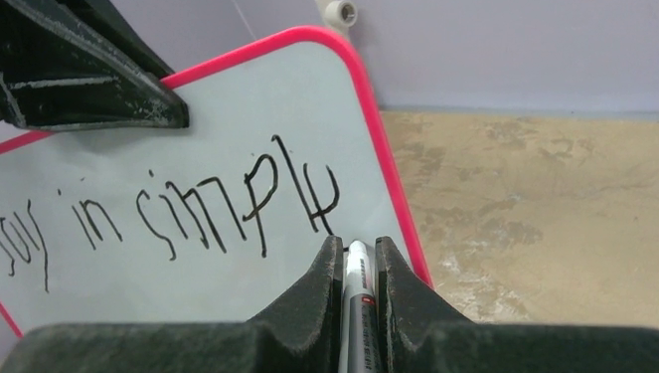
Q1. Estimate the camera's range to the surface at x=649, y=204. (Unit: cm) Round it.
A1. 36cm.

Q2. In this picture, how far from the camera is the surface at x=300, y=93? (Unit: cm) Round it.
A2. 19cm.

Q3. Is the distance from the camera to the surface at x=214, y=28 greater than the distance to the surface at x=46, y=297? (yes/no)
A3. Yes.

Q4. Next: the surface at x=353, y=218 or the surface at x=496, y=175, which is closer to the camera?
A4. The surface at x=353, y=218.

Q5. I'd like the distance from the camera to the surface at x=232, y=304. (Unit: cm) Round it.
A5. 26cm.

